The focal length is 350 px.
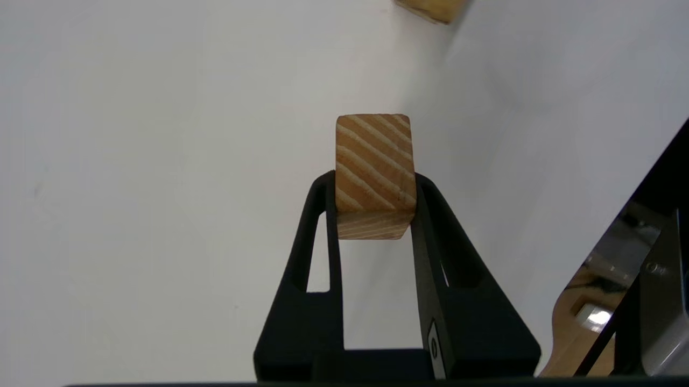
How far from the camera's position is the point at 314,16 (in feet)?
0.69

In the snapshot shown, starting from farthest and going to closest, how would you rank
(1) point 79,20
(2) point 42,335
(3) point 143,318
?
(2) point 42,335, (3) point 143,318, (1) point 79,20

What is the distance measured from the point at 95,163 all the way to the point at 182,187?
7.4 centimetres

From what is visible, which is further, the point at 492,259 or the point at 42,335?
the point at 42,335

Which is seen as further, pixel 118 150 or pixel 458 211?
pixel 118 150

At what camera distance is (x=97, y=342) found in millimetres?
342

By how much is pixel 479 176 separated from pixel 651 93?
10.5 cm

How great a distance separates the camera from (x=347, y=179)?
0.11m

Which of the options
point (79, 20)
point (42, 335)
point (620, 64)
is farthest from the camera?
point (42, 335)

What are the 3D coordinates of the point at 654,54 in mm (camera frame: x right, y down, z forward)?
(171, -81, 194)

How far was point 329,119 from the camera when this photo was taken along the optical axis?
23.2cm

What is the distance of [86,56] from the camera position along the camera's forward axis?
0.24 metres

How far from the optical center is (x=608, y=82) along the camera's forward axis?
0.20m

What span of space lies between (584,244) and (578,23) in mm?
141

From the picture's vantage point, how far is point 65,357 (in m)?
0.36

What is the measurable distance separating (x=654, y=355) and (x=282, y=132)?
0.32 m

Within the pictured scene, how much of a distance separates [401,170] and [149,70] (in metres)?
0.21

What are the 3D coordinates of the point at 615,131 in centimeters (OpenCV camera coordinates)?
(16.2, -4.0, 21.0)

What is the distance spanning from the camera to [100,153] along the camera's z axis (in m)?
0.27

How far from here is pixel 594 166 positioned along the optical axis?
0.22 metres

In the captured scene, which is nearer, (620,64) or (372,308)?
(620,64)

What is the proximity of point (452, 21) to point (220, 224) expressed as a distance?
21.7 cm

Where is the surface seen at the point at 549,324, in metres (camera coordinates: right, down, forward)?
(0.152, 0.096, 0.262)
